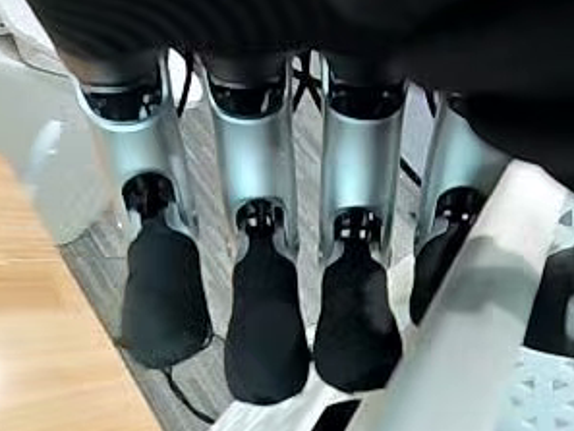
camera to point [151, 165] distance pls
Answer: roughly 12.1 centimetres
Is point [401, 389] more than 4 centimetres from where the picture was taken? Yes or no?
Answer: yes
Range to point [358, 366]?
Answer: roughly 10.9 centimetres
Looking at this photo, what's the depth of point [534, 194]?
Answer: roughly 13.1 centimetres
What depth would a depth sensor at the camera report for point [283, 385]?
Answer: roughly 11.4 centimetres
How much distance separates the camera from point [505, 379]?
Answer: roughly 9.7 centimetres
